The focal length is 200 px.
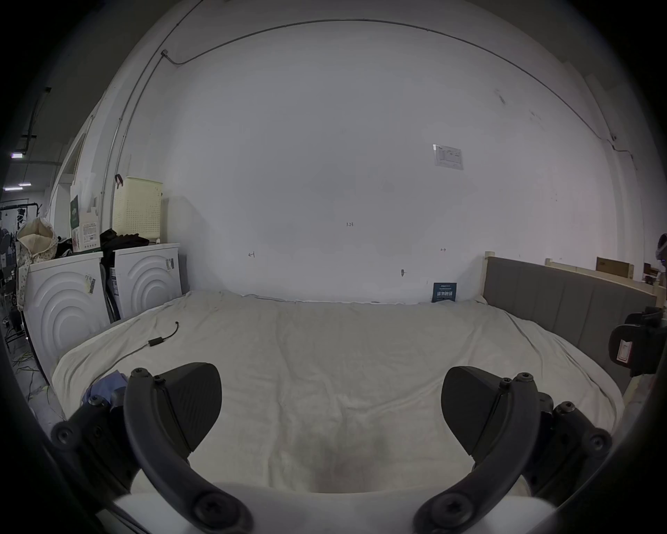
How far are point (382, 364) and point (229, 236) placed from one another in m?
1.22

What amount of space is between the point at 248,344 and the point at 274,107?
1504 millimetres

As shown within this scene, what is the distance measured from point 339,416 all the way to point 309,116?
153.8cm

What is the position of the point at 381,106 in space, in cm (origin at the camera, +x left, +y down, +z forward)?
(-32.5, -109.5, 102.8)

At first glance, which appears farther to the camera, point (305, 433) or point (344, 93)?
point (344, 93)

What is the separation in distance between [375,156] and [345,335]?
41.04 inches

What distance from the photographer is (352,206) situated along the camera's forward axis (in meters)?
1.15

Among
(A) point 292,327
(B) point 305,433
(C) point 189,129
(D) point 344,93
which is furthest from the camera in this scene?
(C) point 189,129

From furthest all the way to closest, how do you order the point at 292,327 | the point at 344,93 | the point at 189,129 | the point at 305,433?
the point at 189,129 → the point at 344,93 → the point at 292,327 → the point at 305,433

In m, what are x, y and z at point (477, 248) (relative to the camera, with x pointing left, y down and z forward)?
(-0.980, -0.137, 1.114)

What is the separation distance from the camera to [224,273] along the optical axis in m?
1.28

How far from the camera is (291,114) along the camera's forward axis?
1080 mm

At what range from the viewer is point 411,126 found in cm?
103.5

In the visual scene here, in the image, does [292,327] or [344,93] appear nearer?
[292,327]

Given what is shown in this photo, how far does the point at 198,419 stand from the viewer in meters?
0.05

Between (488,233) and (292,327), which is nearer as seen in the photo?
(292,327)

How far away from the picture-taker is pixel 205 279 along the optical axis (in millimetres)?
1300

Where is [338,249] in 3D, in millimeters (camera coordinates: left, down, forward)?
(-31, -115, 1192)

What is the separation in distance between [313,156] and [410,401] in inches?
51.33

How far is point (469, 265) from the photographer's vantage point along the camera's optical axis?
3.724 feet

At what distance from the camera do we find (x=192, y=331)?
62.0cm

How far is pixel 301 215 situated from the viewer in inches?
46.54

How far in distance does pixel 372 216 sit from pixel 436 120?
884 millimetres
